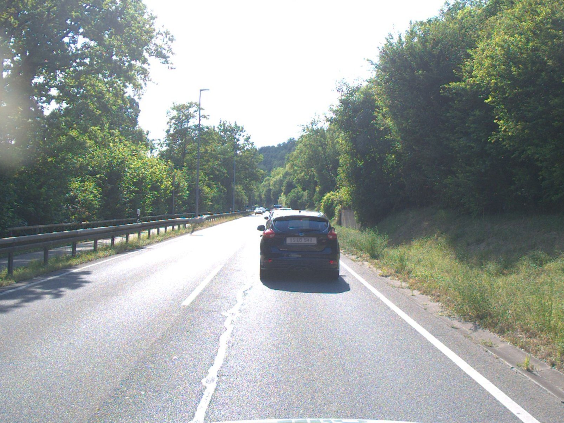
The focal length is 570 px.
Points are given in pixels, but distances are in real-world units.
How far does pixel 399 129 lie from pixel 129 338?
17712 mm

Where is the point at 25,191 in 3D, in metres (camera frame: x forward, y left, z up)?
(21.85, 9.77, 0.72)

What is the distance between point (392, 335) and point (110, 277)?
7.48 meters

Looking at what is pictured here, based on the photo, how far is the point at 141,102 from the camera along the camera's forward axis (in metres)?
59.9

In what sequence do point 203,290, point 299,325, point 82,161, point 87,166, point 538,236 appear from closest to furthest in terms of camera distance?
point 299,325 < point 203,290 < point 538,236 < point 87,166 < point 82,161

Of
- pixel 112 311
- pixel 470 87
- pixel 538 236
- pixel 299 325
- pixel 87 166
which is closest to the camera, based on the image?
pixel 299 325

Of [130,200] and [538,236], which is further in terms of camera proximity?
[130,200]

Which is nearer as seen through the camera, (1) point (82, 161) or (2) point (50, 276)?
(2) point (50, 276)

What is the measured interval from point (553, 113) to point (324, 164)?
5592cm

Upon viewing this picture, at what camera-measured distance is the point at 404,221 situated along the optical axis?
2464 centimetres

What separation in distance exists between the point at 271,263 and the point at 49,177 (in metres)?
15.1

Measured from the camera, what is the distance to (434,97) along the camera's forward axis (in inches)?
744

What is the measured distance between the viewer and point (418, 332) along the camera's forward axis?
7167 millimetres

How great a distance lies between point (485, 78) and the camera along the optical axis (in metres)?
14.4

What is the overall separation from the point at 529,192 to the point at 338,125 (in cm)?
1608

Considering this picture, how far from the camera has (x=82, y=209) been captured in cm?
2585

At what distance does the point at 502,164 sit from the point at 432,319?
30.1ft

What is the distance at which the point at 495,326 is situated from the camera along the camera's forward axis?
7.43 meters

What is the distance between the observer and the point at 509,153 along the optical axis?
581 inches

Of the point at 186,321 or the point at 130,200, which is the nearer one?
the point at 186,321

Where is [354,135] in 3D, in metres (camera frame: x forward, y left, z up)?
(29.47, -3.75, 3.74)

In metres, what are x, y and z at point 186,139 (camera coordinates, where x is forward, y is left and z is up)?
(71.10, 11.87, 8.56)

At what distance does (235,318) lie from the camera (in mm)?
7930
